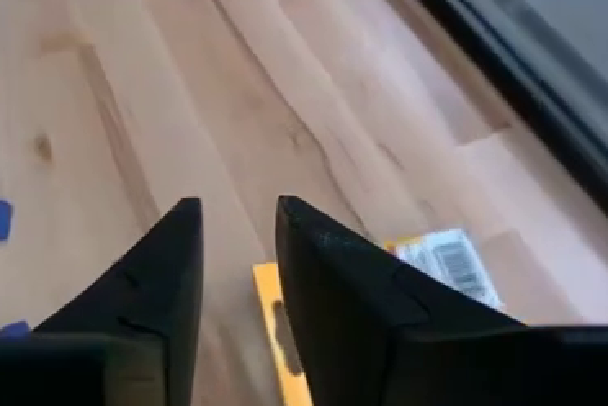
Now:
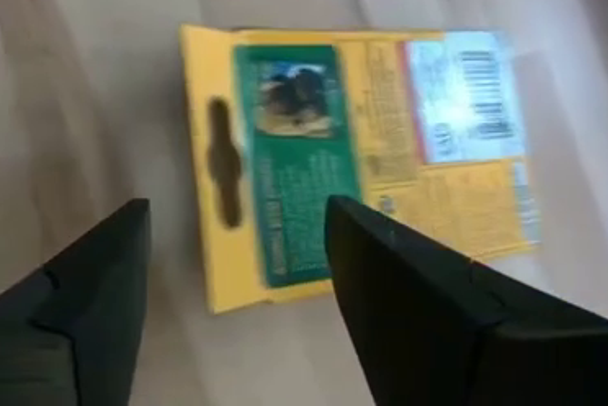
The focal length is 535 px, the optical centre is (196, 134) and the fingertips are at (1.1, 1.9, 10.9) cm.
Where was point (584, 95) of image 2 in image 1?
[557, 250]
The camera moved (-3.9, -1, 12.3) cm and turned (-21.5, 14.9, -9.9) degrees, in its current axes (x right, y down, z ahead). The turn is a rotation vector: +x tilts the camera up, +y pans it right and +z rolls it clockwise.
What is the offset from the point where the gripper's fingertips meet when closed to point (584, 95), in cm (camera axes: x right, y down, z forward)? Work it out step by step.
In image 1: (557, 250)
Lens distortion: small
With the camera's turn undone = (557, 250) rotated by (21.5, -14.9, 9.9) degrees = (370, 86)
Parallax in x = 370 - 584 = -214 px
Pixels from centre = 370 - 196 = 174 px
Depth = (focal length * move right - pixels from centre * move ahead) / parallax = (535 * (-3.9) - 174 * 12.3) / (-214) = (-2086.5 - 2140.2) / (-214) = -4226.7 / (-214) = 19.8 cm
Right of the camera ≈ 14.6 cm
Down from the camera ≈ -1.5 cm
Offset = (right, down, depth) - fingertips = (14.6, -1.5, 19.8) - (1.1, 1.9, 10.9) = (13.5, -3.4, 8.9) cm
Between the fingers? no
